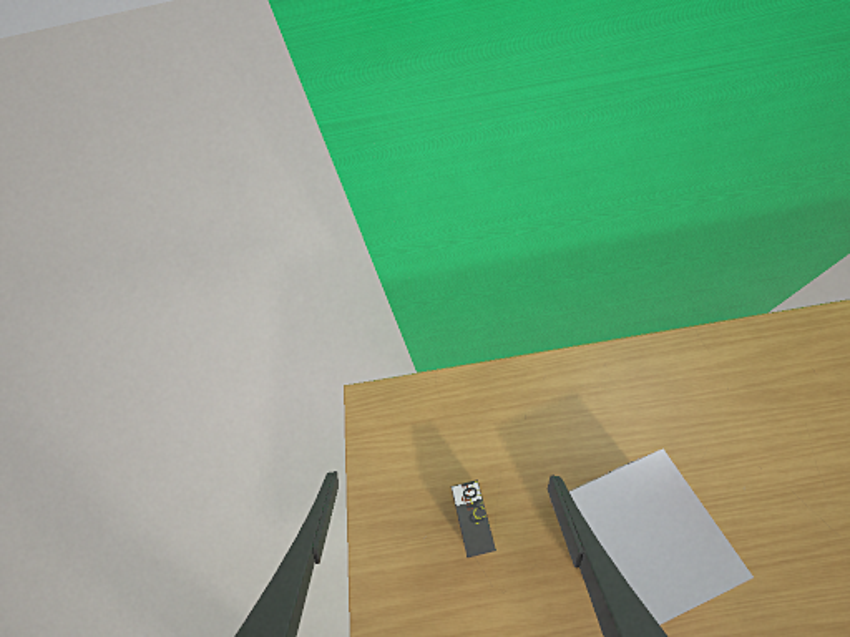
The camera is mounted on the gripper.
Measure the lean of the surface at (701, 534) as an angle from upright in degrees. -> 90 degrees
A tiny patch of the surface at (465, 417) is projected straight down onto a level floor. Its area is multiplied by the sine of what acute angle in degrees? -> 90 degrees
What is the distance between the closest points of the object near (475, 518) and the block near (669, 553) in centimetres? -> 5.3 centimeters
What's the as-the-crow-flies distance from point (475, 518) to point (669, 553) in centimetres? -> 11.8 centimeters
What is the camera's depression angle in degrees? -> 60 degrees
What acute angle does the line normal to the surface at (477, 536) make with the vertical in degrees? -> 0 degrees
